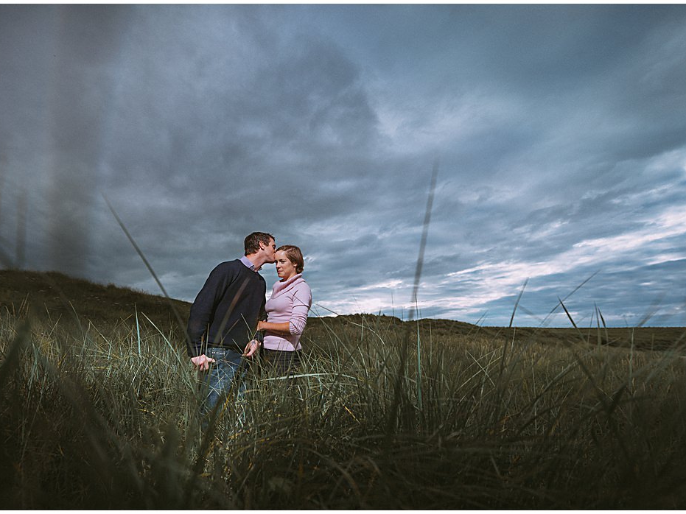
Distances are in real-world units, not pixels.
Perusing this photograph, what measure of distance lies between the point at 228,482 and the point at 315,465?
0.30m

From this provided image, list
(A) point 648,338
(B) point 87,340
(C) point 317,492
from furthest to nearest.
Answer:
1. (B) point 87,340
2. (A) point 648,338
3. (C) point 317,492

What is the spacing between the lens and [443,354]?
82.8 inches

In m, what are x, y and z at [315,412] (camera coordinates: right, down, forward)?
(-0.11, 0.64, 1.75)

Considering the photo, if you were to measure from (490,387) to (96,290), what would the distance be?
846 centimetres

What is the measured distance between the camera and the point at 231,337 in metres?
3.20

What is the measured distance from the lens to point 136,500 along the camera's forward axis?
45.4 inches

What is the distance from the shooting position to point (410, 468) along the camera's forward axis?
1.19 meters

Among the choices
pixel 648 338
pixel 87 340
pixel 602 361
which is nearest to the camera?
pixel 602 361

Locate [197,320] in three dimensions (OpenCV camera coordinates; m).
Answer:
(-1.07, 0.47, 3.13)

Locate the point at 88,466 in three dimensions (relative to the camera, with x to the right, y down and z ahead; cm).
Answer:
(-83, 68, 138)

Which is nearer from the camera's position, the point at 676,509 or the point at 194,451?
the point at 676,509

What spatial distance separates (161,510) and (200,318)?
2.27m

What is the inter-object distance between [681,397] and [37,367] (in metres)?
3.59

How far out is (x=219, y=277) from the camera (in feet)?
10.7

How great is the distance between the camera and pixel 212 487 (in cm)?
126

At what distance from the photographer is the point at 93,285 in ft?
27.5

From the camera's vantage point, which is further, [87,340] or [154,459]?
[87,340]

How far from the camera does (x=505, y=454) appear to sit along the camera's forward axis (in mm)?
1430

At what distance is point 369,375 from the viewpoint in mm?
2037

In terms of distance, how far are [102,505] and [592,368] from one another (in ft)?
10.2

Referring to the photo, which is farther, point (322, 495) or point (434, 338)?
point (434, 338)

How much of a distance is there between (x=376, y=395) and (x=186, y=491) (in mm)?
935
